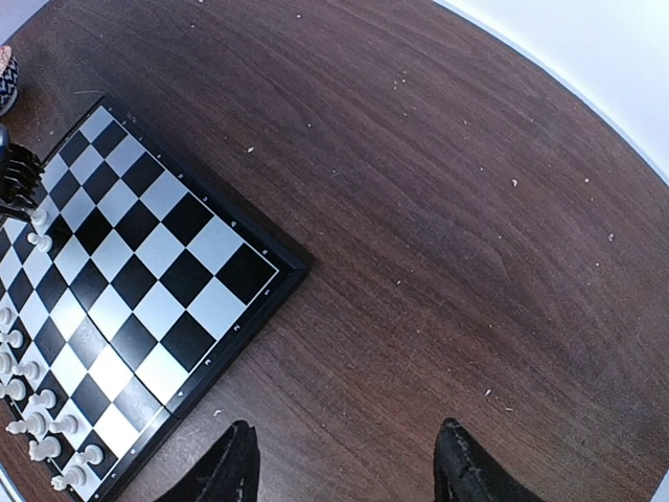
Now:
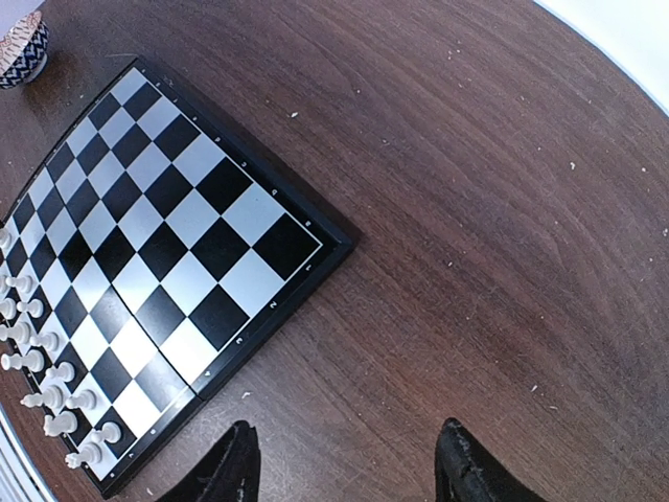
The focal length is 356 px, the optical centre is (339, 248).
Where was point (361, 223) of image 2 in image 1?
[314, 249]
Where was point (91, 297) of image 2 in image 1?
[68, 327]
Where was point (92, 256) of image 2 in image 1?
[68, 288]
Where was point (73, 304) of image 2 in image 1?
[52, 334]
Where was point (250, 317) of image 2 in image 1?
[216, 340]
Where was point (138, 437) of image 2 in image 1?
[119, 457]
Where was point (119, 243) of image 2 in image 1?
[93, 275]
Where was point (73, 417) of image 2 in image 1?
[56, 442]
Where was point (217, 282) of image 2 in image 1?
[185, 309]
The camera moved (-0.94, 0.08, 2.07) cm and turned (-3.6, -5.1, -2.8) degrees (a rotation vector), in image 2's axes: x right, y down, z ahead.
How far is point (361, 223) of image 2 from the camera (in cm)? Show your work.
Same point in image 1: (314, 249)
Lens distortion: small
Corrected for the turn = (314, 249) rotated by (3.6, 5.1, 2.8) degrees = (346, 226)
Parallax in x = 346 − 361 = -15 px
Pixels from centre = 346 − 339 = 7 px
Depth = (focal length × move right − pixels from centre × move ahead) ÷ parallax = (356 × (-0.94) − 7 × 2.07) ÷ (-15) = (-334.64 − 14.49) ÷ (-15) = -349.13 ÷ (-15) = 23.3 cm
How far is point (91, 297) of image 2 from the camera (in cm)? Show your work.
Same point in image 1: (68, 327)
Lens distortion: too large to triangulate
Depth ≈ 22.2 cm
